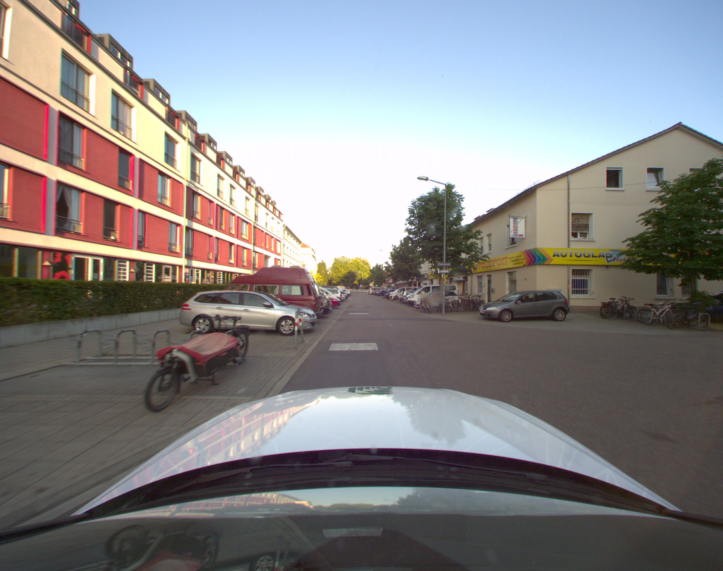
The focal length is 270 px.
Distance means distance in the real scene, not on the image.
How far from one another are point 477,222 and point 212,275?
26846 mm

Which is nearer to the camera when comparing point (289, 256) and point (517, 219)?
point (517, 219)

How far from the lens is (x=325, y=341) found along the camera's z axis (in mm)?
8263

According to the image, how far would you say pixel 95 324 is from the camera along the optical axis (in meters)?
8.72

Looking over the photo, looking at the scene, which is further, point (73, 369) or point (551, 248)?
point (551, 248)

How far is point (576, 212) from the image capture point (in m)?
17.0

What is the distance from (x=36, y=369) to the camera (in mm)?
5021

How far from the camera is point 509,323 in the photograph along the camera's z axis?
13.0 meters

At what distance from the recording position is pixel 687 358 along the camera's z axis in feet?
21.0

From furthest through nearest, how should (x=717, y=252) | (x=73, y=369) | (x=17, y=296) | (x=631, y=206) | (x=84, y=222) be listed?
(x=631, y=206)
(x=84, y=222)
(x=717, y=252)
(x=17, y=296)
(x=73, y=369)

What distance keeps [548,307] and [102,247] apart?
24.9 metres

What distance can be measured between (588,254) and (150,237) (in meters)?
29.7

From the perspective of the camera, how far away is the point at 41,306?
7497 mm

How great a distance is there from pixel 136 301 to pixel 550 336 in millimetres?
15267

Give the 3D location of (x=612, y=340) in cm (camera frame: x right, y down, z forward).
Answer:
(781, 178, 860)

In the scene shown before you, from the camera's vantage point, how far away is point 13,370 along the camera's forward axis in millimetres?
4900

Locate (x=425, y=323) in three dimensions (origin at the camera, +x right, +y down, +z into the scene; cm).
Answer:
(274, 182, 1251)

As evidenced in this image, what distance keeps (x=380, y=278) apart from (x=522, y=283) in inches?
2133

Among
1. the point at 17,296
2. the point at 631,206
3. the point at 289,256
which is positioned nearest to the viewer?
the point at 17,296

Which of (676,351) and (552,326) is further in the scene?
(552,326)

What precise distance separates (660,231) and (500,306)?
9.23 meters

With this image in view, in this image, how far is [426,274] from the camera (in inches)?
1747

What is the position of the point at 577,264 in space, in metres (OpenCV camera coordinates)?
(13.07, -1.19, 16.77)
